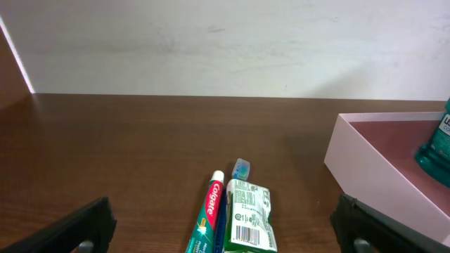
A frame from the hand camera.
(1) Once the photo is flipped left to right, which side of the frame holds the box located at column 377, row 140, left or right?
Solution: left
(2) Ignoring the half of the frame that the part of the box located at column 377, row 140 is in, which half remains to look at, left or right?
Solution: left
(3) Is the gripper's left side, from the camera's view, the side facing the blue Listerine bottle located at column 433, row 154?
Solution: no
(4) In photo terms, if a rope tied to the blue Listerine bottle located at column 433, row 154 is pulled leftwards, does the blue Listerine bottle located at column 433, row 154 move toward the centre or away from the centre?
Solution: toward the centre
